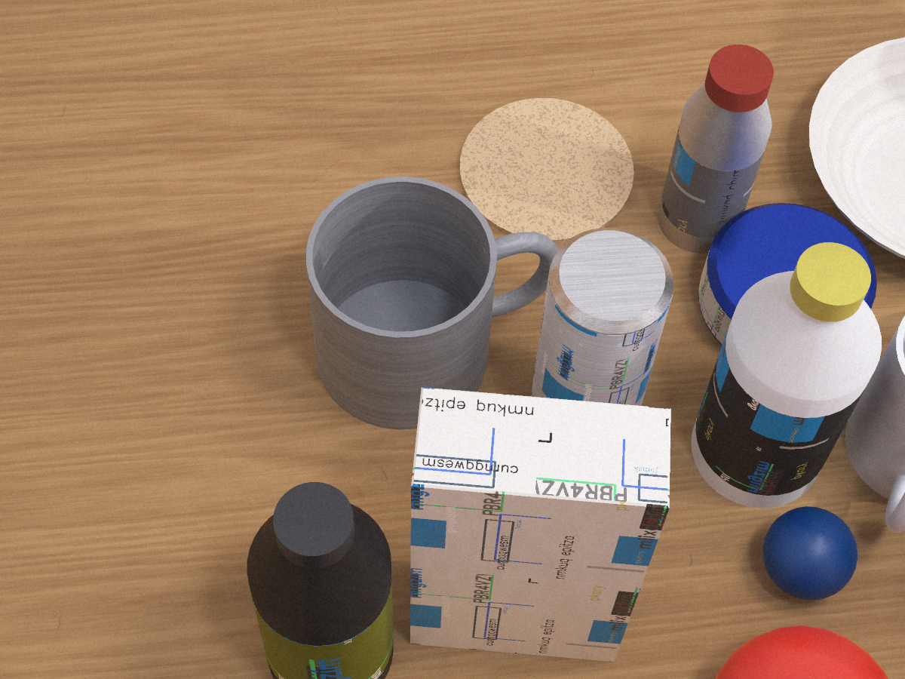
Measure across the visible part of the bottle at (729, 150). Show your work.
True size ≈ 4.3 cm
Edges: (677, 136), (761, 160)
Size in pixels = √((761 - 677)² + (160 - 136)²) = 87 px
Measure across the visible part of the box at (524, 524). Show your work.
True size ≈ 9.3 cm
Edges: (411, 515), (658, 536)
Size in pixels = √((658 - 411)² + (536 - 515)²) = 248 px
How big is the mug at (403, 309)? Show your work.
True size ≈ 12.3 cm
Edges: (351, 415), (460, 195)
Size in pixels = √((460 - 351)² + (415 - 195)²) = 246 px
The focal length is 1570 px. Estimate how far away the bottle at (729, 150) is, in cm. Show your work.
Depth = focal length · true size / size in pixels = 1570 · 4.3 / 87 = 77.6 cm
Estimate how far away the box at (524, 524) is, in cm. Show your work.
Depth = focal length · true size / size in pixels = 1570 · 9.3 / 248 = 58.9 cm
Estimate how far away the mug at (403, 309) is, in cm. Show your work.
Depth = focal length · true size / size in pixels = 1570 · 12.3 / 246 = 78.5 cm
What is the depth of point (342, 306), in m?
0.80
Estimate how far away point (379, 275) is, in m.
0.80
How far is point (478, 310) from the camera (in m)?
0.71
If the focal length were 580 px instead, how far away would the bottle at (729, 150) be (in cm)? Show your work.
Depth = focal length · true size / size in pixels = 580 · 4.3 / 87 = 28.7 cm
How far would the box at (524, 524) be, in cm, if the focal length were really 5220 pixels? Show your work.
Depth = focal length · true size / size in pixels = 5220 · 9.3 / 248 = 195.8 cm
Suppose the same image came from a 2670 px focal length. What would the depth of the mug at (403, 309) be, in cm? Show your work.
Depth = focal length · true size / size in pixels = 2670 · 12.3 / 246 = 133.5 cm
